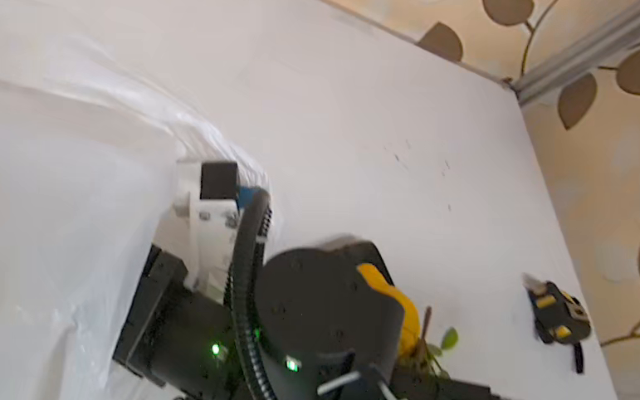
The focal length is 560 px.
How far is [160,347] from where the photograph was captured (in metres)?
0.322

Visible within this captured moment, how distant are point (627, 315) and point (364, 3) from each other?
21.45 inches

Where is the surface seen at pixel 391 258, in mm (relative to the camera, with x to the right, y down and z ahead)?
(69, 60, 663)

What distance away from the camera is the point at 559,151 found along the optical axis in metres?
1.034

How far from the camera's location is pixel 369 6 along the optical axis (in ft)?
2.822

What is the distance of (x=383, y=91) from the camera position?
0.794 meters

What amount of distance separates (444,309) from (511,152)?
1.135 feet

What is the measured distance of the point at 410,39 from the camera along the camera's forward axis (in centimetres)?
93.4

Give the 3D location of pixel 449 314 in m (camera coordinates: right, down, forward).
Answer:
(0.131, 0.118, 0.686)

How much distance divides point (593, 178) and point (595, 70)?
0.163 m

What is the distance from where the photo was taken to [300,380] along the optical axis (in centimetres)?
27.1

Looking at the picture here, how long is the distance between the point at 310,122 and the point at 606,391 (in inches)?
19.24

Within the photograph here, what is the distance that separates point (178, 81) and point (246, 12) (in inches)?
6.54

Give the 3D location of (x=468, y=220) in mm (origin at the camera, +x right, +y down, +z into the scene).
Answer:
(174, 23, 789)

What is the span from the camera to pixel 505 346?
2.383ft

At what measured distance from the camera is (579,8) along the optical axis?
944 mm

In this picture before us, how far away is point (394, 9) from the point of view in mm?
878
